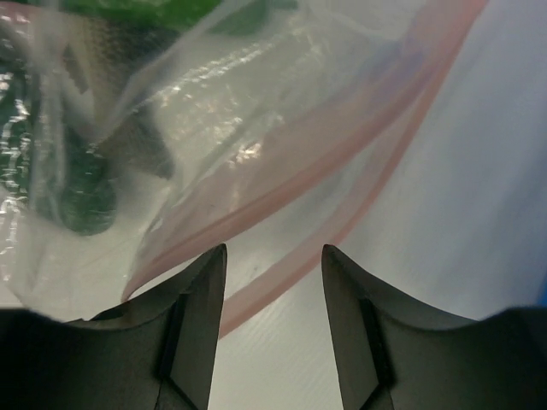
<question>Quick one: depth of the surface at column 94, row 271 in centimeters? Number only.</question>
<answer>22.8</answer>
<question>What is the distance between the surface at column 94, row 271 and the surface at column 26, row 140, measured point to point in centimeters? Number only.</question>
<answer>9.4</answer>
<question>dist the surface at column 367, row 148 to the surface at column 366, row 191 in centimeters? Number only.</question>
<answer>2.6</answer>
<question>Is the surface at column 367, row 148 out past 8.8 centimeters from the camera? Answer yes or no.</question>
<answer>Yes</answer>
<question>what is distance of the surface at column 506, row 29 to the camera
I need it in centimeters. Number only.</question>
<answer>18.1</answer>
<question>The surface at column 366, row 191 is how far from the camera in centimeters? Number only.</question>
<answer>20.0</answer>
<question>Can you tell how far the surface at column 269, row 290 is from the camera in centimeters? Number only.</question>
<answer>21.3</answer>
<question>What's the camera depth reading for the surface at column 26, row 140 in centimeters? Number only.</question>
<answer>20.6</answer>
